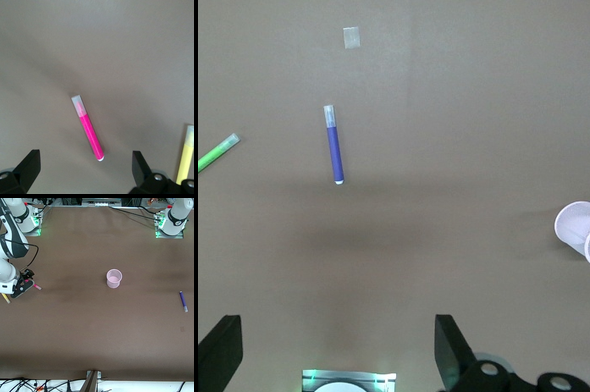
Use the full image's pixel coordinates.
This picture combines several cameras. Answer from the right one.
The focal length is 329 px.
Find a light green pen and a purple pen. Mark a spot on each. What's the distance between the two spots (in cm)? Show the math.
Light green pen: pixel (209, 158), depth ≈ 55.9 cm
Purple pen: pixel (333, 145), depth ≈ 54.0 cm
Difference across the image ≈ 21.6 cm
Depth difference = 55.9 - 54.0 = 1.9 cm
Total distance = sqrt(difference across the image^2 + depth difference^2) = sqrt(21.6^2 + 1.9^2) = 21.7 cm
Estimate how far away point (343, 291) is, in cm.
62.8
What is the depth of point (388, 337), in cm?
65.3
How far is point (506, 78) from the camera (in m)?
0.509
